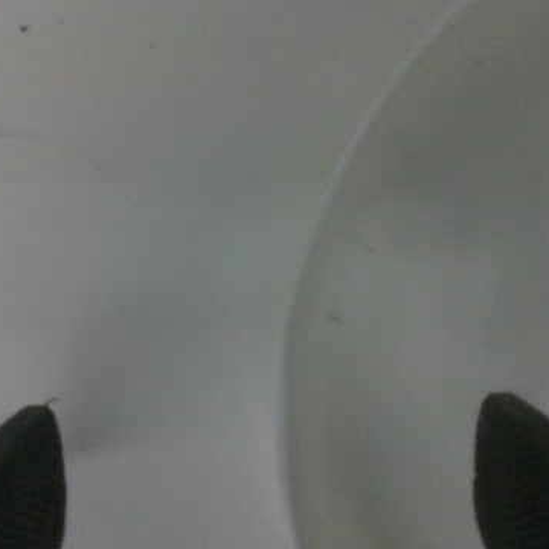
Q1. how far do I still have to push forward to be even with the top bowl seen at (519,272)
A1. Estimated 0.035 meters.

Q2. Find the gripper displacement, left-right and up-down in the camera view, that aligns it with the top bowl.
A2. 0.053 meters right and 0.018 meters up in the tool frame.

